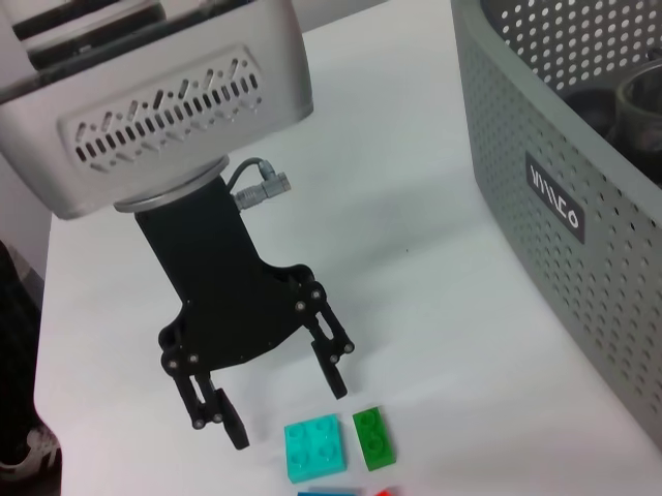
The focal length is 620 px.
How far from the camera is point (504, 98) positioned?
1.070 feet

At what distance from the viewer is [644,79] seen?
378 millimetres

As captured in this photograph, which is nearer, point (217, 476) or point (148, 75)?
point (148, 75)

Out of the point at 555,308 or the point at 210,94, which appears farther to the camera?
the point at 555,308

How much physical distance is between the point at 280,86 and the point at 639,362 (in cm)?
19.9

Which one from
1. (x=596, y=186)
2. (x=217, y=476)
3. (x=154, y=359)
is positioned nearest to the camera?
(x=596, y=186)

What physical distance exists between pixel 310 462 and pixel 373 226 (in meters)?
0.19

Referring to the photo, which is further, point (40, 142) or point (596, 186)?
point (596, 186)

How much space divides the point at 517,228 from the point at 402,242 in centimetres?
9.5

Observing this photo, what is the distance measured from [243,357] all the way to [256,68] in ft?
0.48

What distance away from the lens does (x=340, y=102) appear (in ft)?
1.97

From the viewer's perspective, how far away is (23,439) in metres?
1.30

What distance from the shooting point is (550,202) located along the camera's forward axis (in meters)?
0.31

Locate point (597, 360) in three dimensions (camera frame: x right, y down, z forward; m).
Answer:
(0.136, 0.057, 0.330)

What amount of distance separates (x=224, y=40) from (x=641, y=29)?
1.232ft

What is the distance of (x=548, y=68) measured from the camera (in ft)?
1.53

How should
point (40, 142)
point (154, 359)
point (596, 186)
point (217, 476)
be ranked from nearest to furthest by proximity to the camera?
point (40, 142)
point (596, 186)
point (217, 476)
point (154, 359)

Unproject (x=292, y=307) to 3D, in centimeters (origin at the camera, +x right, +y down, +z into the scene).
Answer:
(-2.2, 2.8, 30.4)

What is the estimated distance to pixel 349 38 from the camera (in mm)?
681

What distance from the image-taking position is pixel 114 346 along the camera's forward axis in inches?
17.88

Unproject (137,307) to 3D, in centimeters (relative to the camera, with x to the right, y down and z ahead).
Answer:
(-15.2, 4.3, 47.6)

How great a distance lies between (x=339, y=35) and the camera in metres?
0.69
